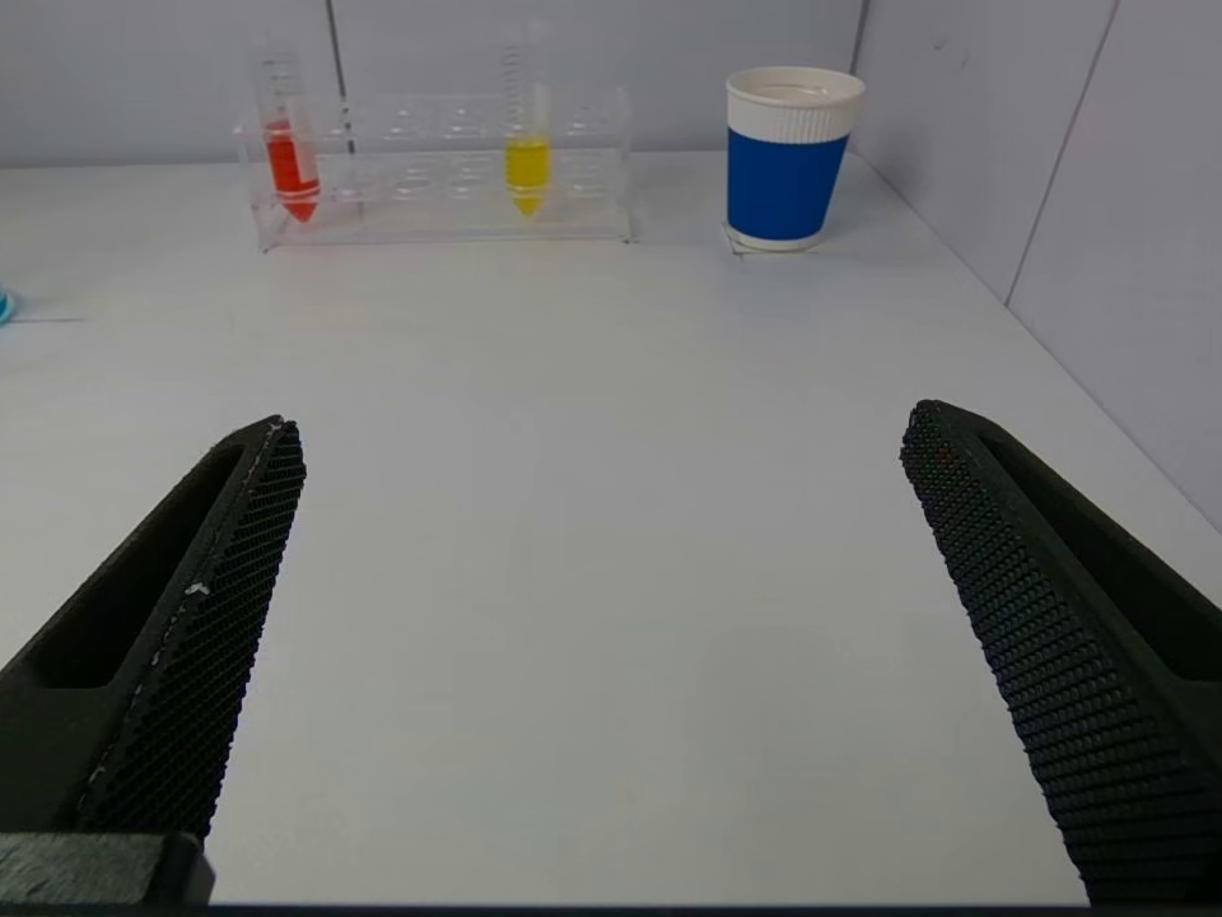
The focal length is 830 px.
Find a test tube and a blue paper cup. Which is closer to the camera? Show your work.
Test tube: at (518, 173), depth ≈ 50.5 cm
Blue paper cup: at (791, 103), depth ≈ 44.3 cm
Comparison: 44.3 < 50.5
Closer to the camera: blue paper cup
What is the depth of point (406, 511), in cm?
32.4
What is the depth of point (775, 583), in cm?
29.0
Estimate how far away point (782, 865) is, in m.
0.212
